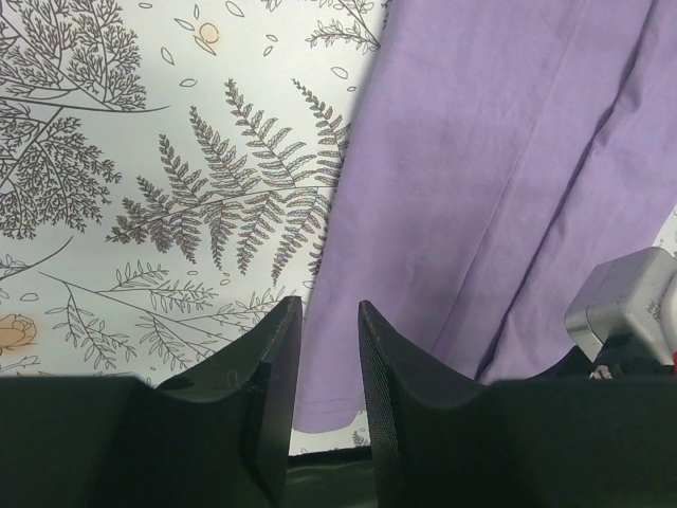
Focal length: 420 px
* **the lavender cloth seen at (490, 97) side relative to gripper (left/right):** right
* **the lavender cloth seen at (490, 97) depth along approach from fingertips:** 0.124m
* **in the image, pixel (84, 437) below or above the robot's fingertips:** below
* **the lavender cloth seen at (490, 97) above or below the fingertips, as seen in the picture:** above
